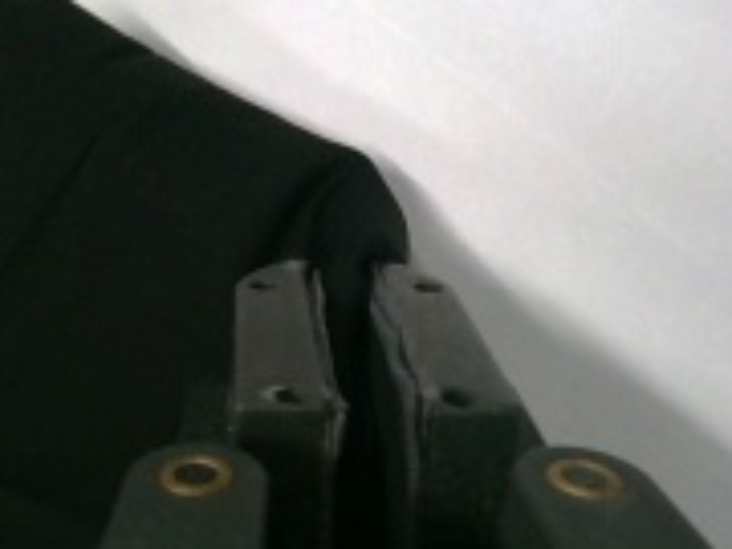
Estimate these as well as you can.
Input: Does the point at (494,477) fall at a range of less than 10 cm from the camera?
Output: yes
Input: Depth estimate for the point at (18,111), please. [centimeters]
Output: 14 cm
Input: The point at (705,522) vs the point at (18,376): is the first one nearer the camera?
Output: yes
Input: Camera distance of the point at (449,494) in centimeters?
Output: 8 cm
